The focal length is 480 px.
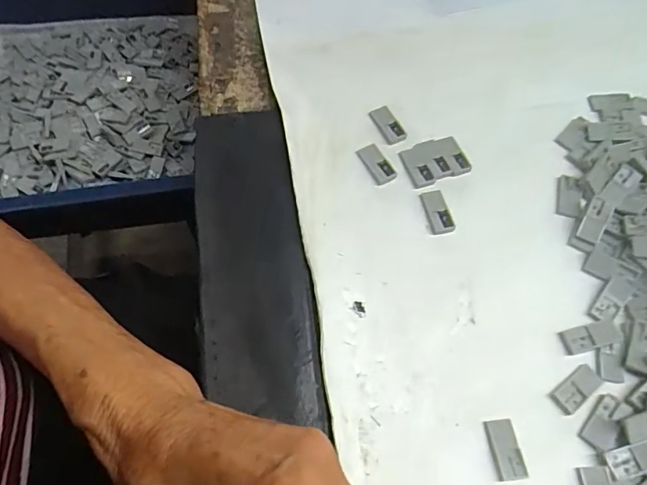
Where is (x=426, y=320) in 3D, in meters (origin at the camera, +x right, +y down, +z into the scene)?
(0.057, 0.044, 0.268)

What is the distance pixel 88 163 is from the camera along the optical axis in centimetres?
45.8

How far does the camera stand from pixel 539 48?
1.167 feet

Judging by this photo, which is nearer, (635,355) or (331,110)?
(635,355)

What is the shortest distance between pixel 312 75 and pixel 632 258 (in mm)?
233

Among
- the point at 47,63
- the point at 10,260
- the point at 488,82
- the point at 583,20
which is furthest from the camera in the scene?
the point at 47,63

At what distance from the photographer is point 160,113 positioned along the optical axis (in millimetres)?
491

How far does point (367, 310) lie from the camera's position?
26.5 cm

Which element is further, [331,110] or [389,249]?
[331,110]

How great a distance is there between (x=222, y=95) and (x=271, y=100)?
0.033 meters

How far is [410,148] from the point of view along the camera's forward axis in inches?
12.22

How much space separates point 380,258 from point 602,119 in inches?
7.55

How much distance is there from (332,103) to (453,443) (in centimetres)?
22.2

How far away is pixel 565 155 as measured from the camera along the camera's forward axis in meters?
0.322

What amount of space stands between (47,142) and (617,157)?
0.490 metres

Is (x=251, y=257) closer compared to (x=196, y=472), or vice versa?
(x=196, y=472)

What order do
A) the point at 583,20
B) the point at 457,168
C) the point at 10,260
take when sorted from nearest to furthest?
1. the point at 10,260
2. the point at 457,168
3. the point at 583,20

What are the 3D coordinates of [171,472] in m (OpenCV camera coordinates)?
(-0.052, 0.079, 0.165)

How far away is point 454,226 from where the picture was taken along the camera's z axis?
0.949 feet

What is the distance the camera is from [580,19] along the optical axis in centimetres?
38.1

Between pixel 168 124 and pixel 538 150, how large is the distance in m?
0.349

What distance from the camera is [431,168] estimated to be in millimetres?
305

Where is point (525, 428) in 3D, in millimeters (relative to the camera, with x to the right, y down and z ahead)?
(103, 95, 244)
